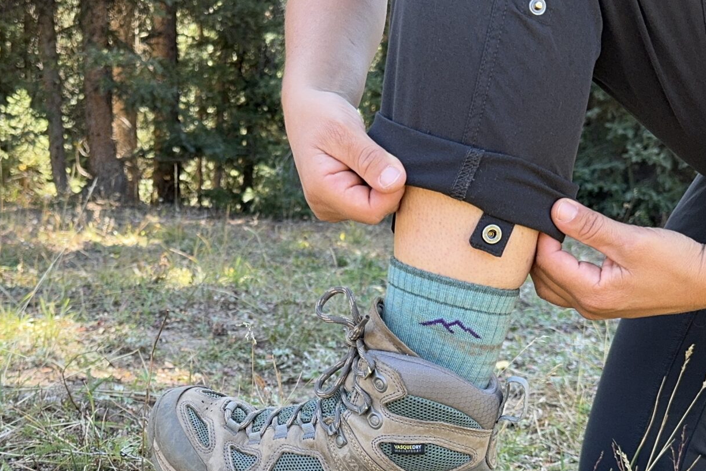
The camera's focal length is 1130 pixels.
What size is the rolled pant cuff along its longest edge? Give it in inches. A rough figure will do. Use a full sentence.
Based on the photo, the length of the rolled pant cuff is estimated at 6 in.
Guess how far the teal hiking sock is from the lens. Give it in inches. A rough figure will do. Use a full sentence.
The z-distance from the camera to the teal hiking sock is 34 in.
